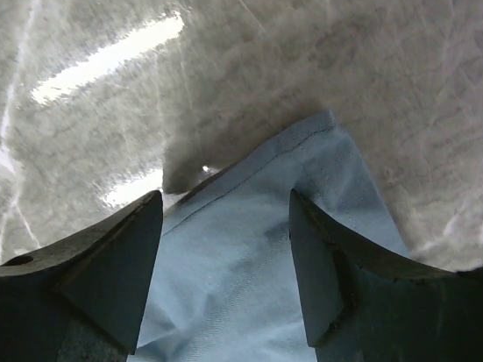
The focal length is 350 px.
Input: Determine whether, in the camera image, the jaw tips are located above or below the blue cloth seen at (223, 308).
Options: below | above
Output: above
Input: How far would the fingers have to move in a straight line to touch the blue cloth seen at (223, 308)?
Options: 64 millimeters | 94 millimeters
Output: 64 millimeters
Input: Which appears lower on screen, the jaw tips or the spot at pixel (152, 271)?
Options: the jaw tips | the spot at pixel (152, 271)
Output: the spot at pixel (152, 271)
